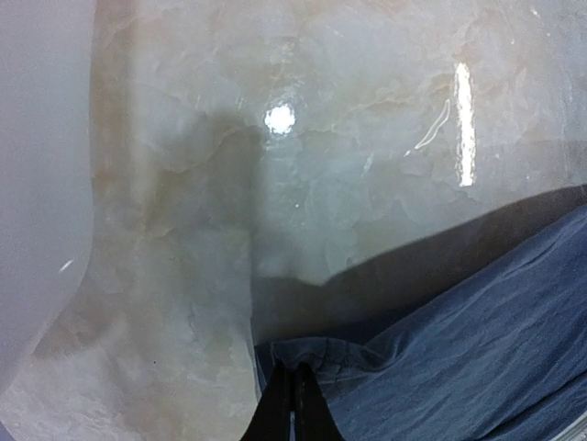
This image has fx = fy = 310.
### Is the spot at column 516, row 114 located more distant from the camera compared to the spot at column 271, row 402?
Yes.

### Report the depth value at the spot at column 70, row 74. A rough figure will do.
114 millimetres.

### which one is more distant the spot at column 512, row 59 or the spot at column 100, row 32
The spot at column 512, row 59.

